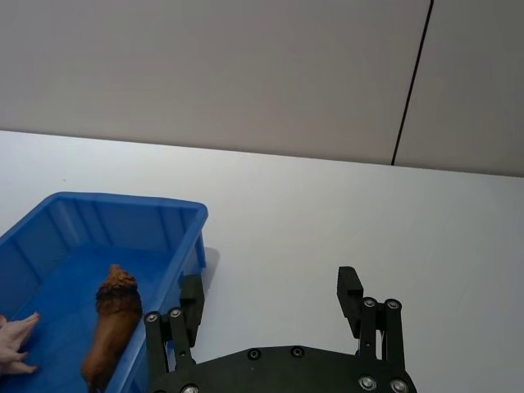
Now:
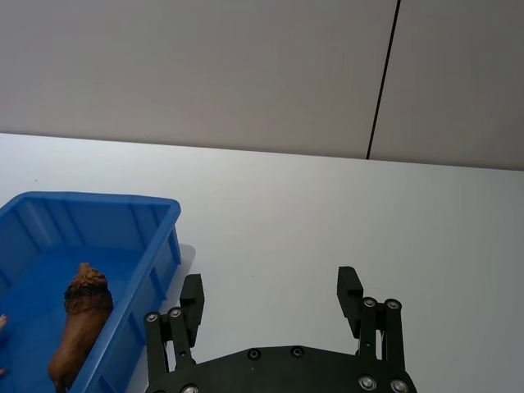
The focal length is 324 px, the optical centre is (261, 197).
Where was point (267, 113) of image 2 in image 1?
[292, 117]
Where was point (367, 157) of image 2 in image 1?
[392, 162]
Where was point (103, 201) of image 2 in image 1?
[132, 203]
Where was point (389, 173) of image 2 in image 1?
[416, 180]
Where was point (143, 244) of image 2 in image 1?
[169, 247]
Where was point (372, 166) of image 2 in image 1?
[398, 173]
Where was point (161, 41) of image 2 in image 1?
[189, 44]
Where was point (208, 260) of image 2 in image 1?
[233, 264]
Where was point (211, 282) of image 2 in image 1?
[237, 287]
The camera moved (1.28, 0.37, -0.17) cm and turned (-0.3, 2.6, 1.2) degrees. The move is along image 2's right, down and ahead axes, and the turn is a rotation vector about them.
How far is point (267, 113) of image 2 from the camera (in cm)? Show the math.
In image 1: (292, 117)
Lens distortion: small
Corrected for the turn = (292, 117) rotated by (0.3, -2.6, -1.2) degrees = (276, 115)
Shift in x = 276 - 267 = 9 px, too small to triangulate
Depth by eye ≈ 50.8 cm
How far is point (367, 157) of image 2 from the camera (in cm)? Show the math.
In image 1: (392, 162)
Lens distortion: small
Corrected for the turn = (392, 162) rotated by (0.3, -2.6, -1.2) degrees = (375, 158)
Shift in x = 375 - 367 = 8 px, too small to triangulate
Depth by eye ≈ 52.4 cm
